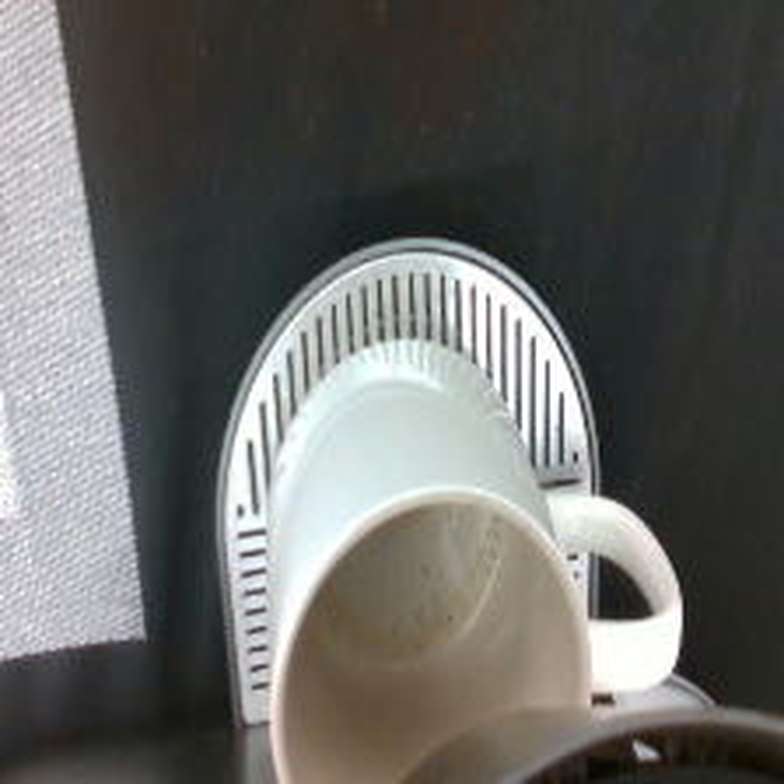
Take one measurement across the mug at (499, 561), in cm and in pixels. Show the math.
Actual size ≈ 13.3 cm
Edges: (271, 561), (666, 561)
Size in the image = 666 − 271 = 395 px
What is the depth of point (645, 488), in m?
0.371
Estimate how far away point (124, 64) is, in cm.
30.8
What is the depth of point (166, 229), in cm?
32.2
